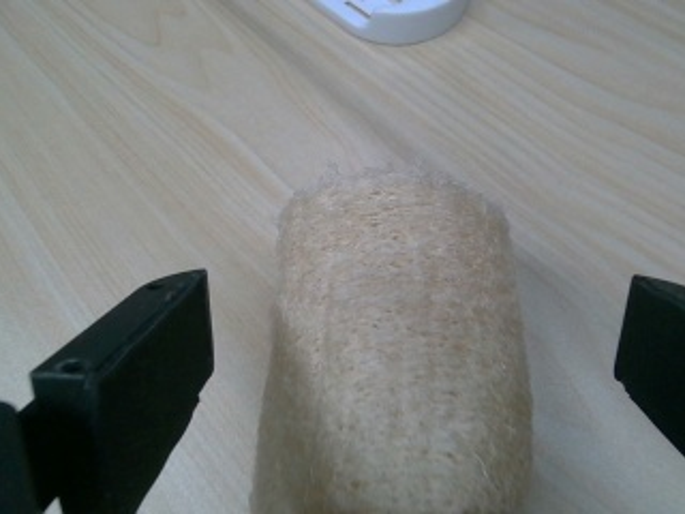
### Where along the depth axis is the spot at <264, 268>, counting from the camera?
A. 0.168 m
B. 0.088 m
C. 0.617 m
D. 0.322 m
A. 0.168 m

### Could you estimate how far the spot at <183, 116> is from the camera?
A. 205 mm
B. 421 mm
A. 205 mm

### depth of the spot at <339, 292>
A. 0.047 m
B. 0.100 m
B. 0.100 m

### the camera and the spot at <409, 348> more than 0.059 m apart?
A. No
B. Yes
B. Yes

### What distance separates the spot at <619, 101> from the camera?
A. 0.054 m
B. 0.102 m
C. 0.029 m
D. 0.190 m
D. 0.190 m

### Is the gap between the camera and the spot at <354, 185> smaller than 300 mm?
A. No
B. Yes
B. Yes

